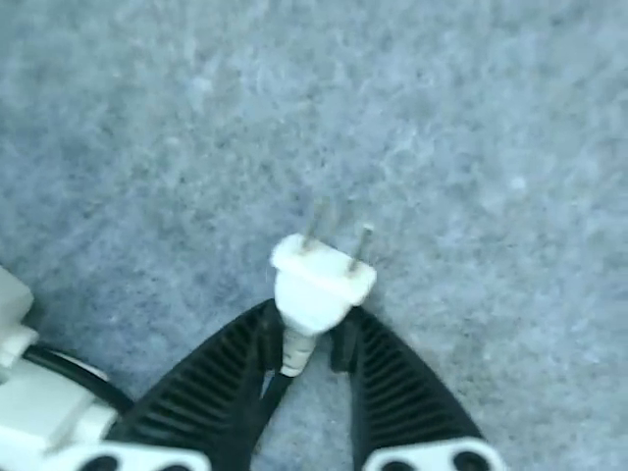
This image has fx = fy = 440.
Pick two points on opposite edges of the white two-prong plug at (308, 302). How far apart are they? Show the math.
Real size ~ 2.2 cm
Endpoints: (277, 305), (365, 298)
Size in pixels = sqrt((365 - 277)**2 + (305 - 298)**2) = 88 px
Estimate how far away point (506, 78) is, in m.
0.09
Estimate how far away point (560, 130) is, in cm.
9.4
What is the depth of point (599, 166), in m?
0.10
